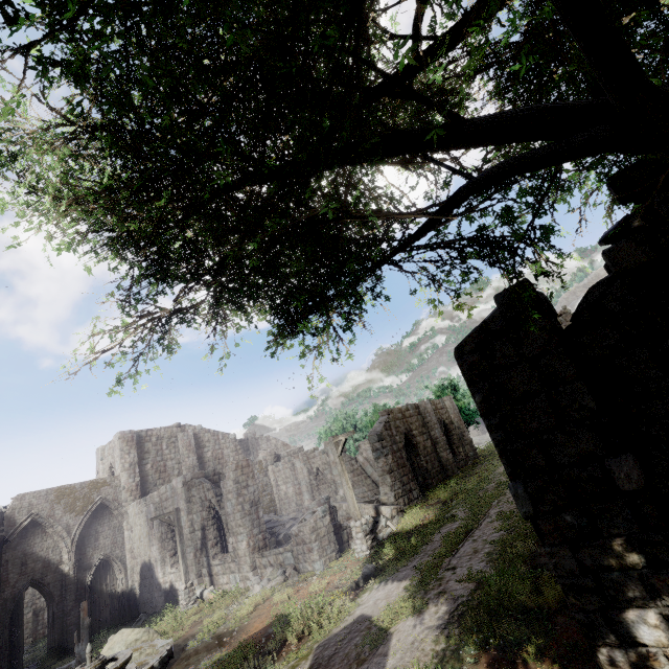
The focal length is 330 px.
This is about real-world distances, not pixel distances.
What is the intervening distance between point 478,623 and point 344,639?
120 inches

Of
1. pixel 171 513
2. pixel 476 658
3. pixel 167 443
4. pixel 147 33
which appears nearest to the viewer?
pixel 147 33

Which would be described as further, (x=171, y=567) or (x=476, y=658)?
(x=171, y=567)

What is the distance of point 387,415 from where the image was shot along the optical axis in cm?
2266

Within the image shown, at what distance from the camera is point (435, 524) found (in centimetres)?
1373

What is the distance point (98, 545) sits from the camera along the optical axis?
24.2m

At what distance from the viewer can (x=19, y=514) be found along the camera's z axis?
70.8 ft

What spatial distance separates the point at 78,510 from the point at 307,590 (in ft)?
70.4

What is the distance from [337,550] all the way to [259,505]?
17.7 feet

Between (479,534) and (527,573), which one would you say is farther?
(479,534)

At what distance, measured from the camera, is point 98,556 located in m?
23.9

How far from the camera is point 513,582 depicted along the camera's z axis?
24.1 feet

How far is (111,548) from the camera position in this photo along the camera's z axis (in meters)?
24.6

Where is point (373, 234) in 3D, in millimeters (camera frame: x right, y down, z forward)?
(381, -970, 3250)

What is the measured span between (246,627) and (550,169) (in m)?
14.0

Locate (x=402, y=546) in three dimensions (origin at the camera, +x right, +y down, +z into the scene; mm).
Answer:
(2453, 7584, 11984)

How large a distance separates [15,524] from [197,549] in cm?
1240

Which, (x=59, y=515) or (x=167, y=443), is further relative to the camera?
(x=167, y=443)

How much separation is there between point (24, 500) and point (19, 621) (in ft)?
21.9

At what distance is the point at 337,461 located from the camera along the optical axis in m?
15.0

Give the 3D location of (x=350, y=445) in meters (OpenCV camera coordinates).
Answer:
(2.21, 15.22, 45.72)

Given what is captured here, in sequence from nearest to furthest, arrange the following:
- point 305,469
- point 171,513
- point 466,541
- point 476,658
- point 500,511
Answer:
point 476,658 → point 466,541 → point 500,511 → point 171,513 → point 305,469

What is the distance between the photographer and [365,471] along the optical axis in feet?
96.2
